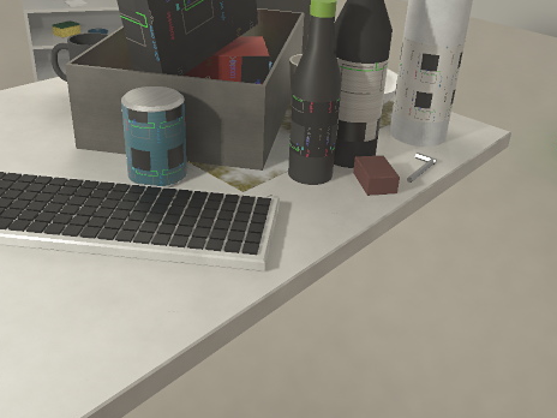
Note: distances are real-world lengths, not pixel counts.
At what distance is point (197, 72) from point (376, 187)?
334mm

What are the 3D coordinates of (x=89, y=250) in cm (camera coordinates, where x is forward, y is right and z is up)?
(64.9, -19.6, -4.3)

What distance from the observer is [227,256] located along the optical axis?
2.083ft

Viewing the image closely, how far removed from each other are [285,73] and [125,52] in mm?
256

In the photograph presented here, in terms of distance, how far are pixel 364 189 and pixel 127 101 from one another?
1.021 feet

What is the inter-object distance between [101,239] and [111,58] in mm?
371

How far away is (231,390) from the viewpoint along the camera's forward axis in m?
1.649

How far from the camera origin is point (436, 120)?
889mm

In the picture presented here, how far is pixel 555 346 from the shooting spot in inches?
71.89

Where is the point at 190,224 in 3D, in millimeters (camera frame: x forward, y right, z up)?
(677, -96, -16)

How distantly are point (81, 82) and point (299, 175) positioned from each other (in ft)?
1.009

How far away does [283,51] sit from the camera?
0.883 metres

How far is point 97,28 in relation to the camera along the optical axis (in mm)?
2517

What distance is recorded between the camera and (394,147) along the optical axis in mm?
903

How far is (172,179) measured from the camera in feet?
2.524

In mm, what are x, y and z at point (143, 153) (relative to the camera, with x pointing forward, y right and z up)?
(742, -162, 67)

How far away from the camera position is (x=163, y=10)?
0.773 meters

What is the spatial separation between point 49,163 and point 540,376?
4.868 ft
